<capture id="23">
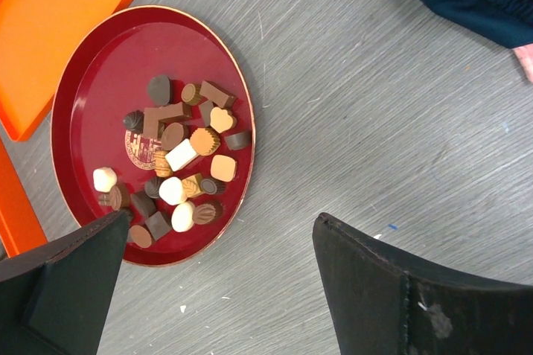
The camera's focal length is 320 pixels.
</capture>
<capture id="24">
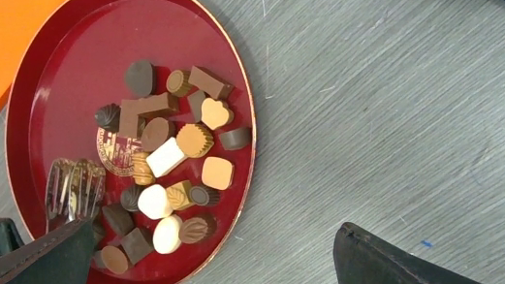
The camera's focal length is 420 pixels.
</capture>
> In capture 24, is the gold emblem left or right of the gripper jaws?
left
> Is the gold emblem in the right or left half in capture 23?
left
